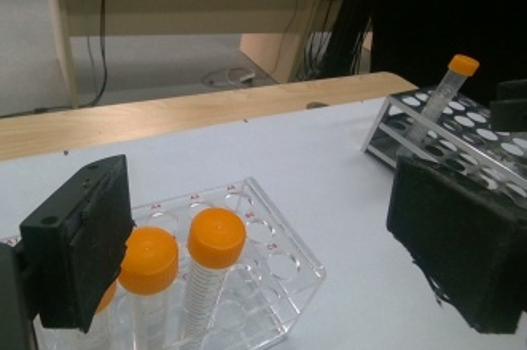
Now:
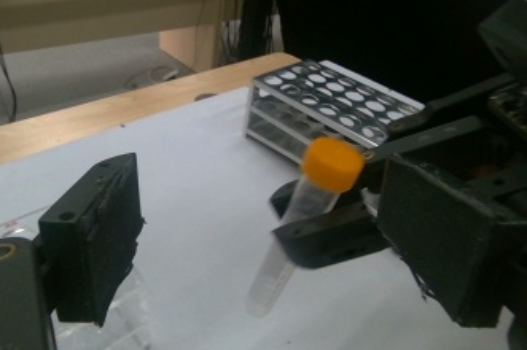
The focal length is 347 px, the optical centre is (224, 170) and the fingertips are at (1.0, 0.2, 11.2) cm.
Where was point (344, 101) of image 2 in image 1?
[486, 132]
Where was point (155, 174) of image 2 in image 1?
[277, 173]
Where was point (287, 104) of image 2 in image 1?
[422, 125]
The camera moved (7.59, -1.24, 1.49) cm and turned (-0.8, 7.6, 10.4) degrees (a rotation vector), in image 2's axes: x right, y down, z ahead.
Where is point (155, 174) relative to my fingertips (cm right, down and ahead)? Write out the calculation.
In image 1: (277, 173)
Lens distortion: small
Without the rotation = (277, 173) rotated by (0.8, -7.6, -10.4) degrees = (230, 163)
Shift in x = 230 - 155 = 75 px
Pixels from centre = 230 - 224 = 6 px
Depth = (focal length × move right - pixels from centre × move ahead) / shift = (347 × 7.59 - 6 × 1.49) / 75 = (2633.73 - 8.94) / 75 = 2624.79 / 75 = 35.0 cm
Right of the camera = (x - centre x) × depth / focal length = (155 - 224) × 35.0 / 347 = -7.0 cm
Down from the camera = (y - centre y) × depth / focal length = (174 - 170) × 35.0 / 347 = 0.4 cm
From the fingertips = (right, down, depth) - fingertips = (-7.0, 0.4, 35.0) - (1.0, 0.2, 11.2) = (-8.0, 0.2, 23.8) cm
Is that point where the fingertips would close? no
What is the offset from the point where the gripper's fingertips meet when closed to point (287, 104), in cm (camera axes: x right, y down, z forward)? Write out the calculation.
In image 1: (422, 125)
Lens distortion: small
Without the rotation = (422, 125) rotated by (0.8, -7.6, -10.4) degrees = (355, 94)
Shift in x = 355 - 287 = 68 px
Pixels from centre = 355 - 224 = 131 px
Depth = (focal length × move right - pixels from centre × move ahead) / shift = (347 × 7.59 - 131 × 1.49) / 68 = (2633.73 - 195.19) / 68 = 2438.54 / 68 = 35.9 cm
Right of the camera = (x - centre x) × depth / focal length = (287 - 224) × 35.9 / 347 = 6.5 cm
Down from the camera = (y - centre y) × depth / focal length = (104 - 170) × 35.9 / 347 = -6.8 cm
From the fingertips = (right, down, depth) - fingertips = (6.5, -6.8, 35.9) - (1.0, 0.2, 11.2) = (5.5, -7.0, 24.7) cm
Is that point where the fingertips would close? no
